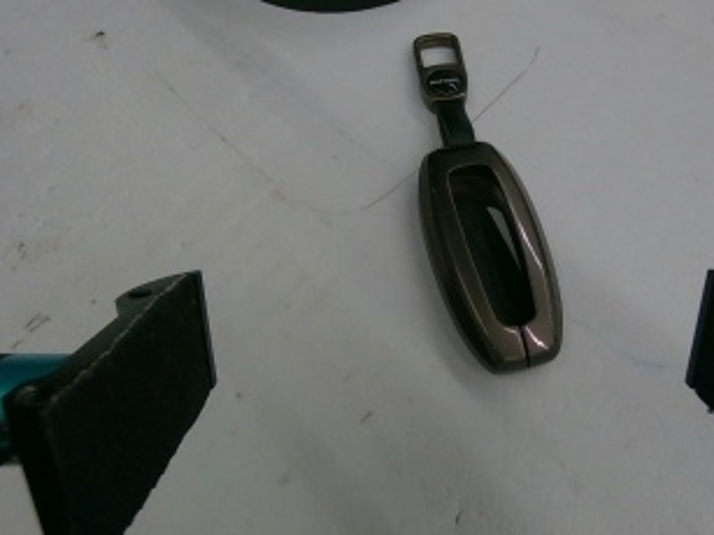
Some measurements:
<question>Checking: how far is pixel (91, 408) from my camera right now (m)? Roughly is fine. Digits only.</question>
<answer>0.06</answer>
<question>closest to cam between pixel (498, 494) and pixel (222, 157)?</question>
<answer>pixel (498, 494)</answer>
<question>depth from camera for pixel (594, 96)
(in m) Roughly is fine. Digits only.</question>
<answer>0.21</answer>
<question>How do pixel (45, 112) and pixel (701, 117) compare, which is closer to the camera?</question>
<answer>pixel (701, 117)</answer>
